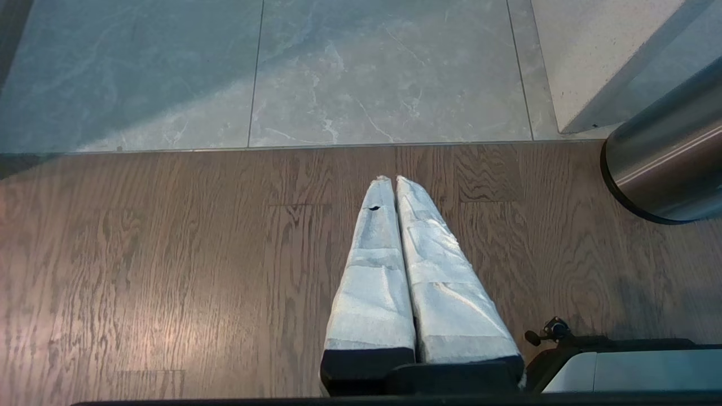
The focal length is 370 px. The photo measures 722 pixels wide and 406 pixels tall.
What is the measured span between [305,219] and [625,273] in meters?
0.63

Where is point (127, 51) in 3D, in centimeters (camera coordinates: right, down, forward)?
(-56.8, -38.4, 89.2)

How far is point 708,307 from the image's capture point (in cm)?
66.6

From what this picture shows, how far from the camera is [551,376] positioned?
0.41 meters

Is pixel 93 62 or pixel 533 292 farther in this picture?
pixel 93 62

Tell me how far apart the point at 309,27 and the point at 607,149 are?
0.73 metres

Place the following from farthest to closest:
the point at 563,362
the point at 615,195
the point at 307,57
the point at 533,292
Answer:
1. the point at 307,57
2. the point at 615,195
3. the point at 533,292
4. the point at 563,362

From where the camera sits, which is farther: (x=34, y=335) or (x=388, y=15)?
(x=388, y=15)

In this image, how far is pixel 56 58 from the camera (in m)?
0.89

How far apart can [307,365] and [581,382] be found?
17.08 inches

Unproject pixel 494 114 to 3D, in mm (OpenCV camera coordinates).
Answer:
(301, -207, 808)

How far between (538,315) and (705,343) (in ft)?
0.96

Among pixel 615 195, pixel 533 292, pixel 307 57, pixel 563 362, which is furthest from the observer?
pixel 307 57

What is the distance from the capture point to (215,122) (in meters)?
0.82

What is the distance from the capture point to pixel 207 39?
899 mm

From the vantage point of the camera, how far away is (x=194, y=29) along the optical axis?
0.91 meters

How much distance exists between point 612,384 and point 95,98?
109.7 cm

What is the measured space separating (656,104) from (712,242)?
0.30m

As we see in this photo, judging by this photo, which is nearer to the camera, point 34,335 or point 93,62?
point 34,335

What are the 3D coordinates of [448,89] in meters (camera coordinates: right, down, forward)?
(0.203, -0.270, 0.832)

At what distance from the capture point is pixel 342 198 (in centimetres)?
75.4

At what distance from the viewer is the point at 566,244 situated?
2.331 ft

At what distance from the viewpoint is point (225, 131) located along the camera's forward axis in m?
0.81
